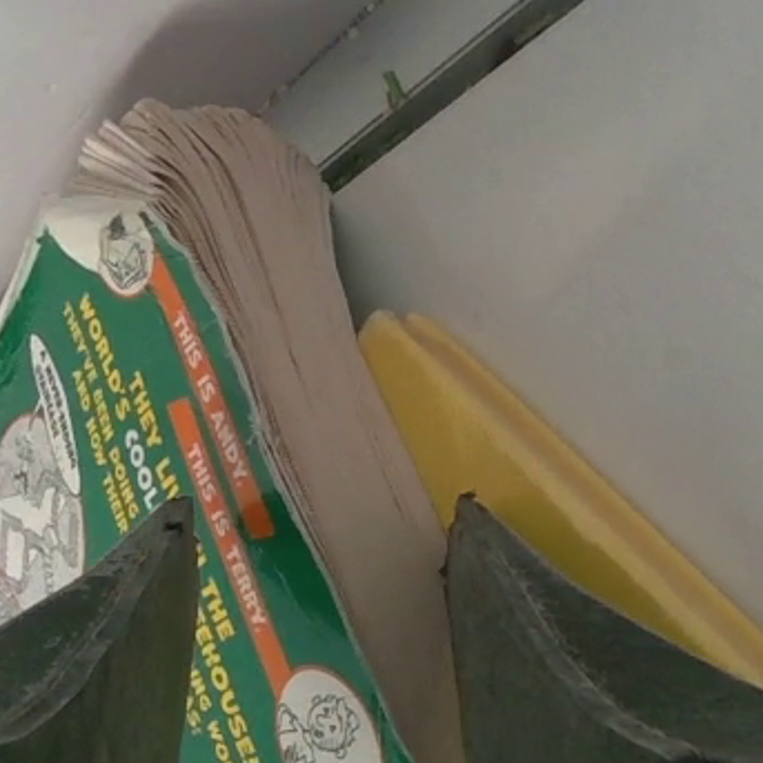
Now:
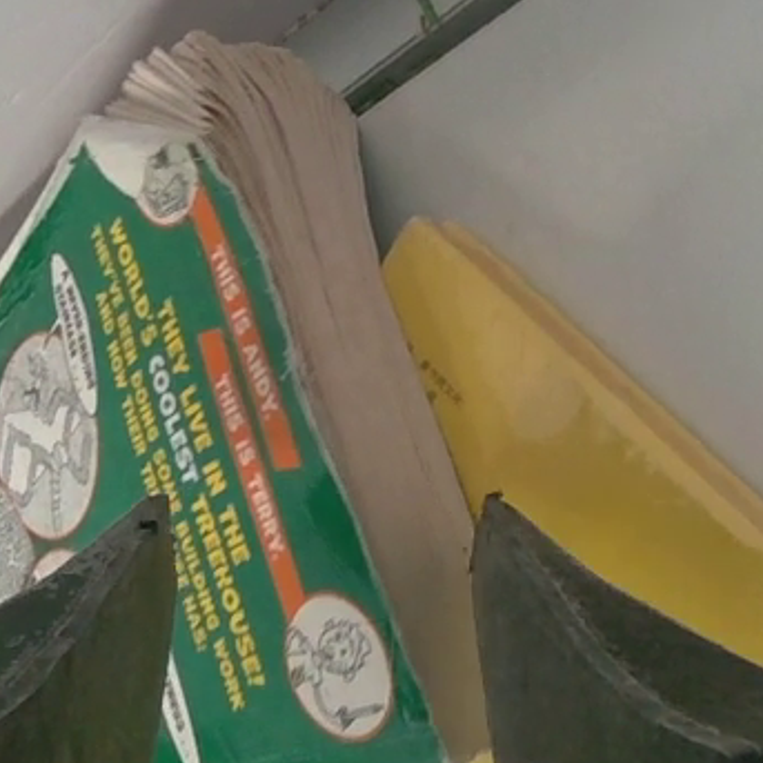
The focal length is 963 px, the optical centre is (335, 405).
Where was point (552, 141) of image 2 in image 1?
[515, 227]
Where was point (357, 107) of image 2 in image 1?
[331, 181]
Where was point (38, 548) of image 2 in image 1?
hidden
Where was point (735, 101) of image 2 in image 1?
[695, 188]
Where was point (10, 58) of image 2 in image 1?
out of view
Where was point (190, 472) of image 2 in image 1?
hidden
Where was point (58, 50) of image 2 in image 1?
[28, 144]
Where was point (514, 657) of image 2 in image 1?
on the gripper
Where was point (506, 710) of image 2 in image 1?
on the gripper
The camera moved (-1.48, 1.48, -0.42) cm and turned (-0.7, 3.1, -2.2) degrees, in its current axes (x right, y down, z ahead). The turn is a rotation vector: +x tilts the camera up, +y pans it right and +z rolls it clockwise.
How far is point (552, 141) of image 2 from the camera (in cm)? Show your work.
Match in image 1: (515, 227)
Lens distortion: small
Without the rotation = (515, 227) rotated by (0.7, -3.1, 2.2) degrees = (469, 222)
Shift in x = 469 − 552 = -83 px
Pixels from centre = 469 − 335 = 134 px
Depth = (focal length × move right − pixels from centre × move ahead) ÷ shift = (963 × (-1.48) − 134 × (-0.42)) ÷ (-83) = (-1425.24 − (-56.28)) ÷ (-83) = -1368.96 ÷ (-83) = 16.5 cm
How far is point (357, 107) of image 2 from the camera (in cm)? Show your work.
Match in image 1: (331, 181)
Lens distortion: small
Without the rotation = (331, 181) rotated by (0.7, -3.1, 2.2) degrees = (288, 167)
Shift in x = 288 − 357 = -69 px
Pixels from centre = 288 − 335 = -47 px
Depth = (focal length × move right − pixels from centre × move ahead) ÷ shift = (963 × (-1.48) − (-47) × (-0.42)) ÷ (-69) = (-1425.24 − 19.74) ÷ (-69) = -1444.98 ÷ (-69) = 20.9 cm
